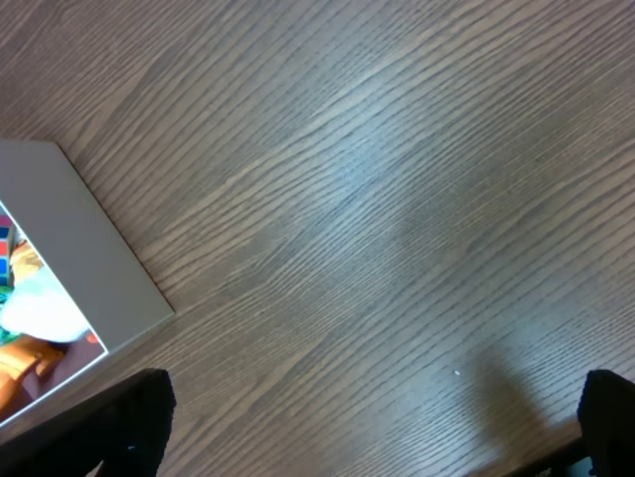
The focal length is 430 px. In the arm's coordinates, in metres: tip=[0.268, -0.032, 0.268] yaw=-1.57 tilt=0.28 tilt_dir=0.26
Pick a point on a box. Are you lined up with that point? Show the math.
Box: pixel (45, 210)
Going straight down, the gripper lands at: (395, 226)
Offset right in the picture ≈ -0.272 m
Offset up in the picture ≈ 0.015 m
Picture right, in the arm's axes = (cos(yaw), sin(yaw)) = (cos(-1.57), sin(-1.57)) = (0.001, -1.000)
Picture up, in the arm's axes = (-sin(yaw), cos(yaw)) = (1.000, 0.001)
Move = offset right · picture right + offset up · picture up = -0.272 · (0.001, -1.000) + 0.015 · (1.000, 0.001) = (0.015, 0.272) m
New position = tip + move = (0.268, -0.032) + (0.015, 0.272) = (0.283, 0.240) m
Distance to move = √(0.015² + 0.272²) = 0.272 m
Lined up (within 0.02 m)? 0.272 ≥ 0.02, so no
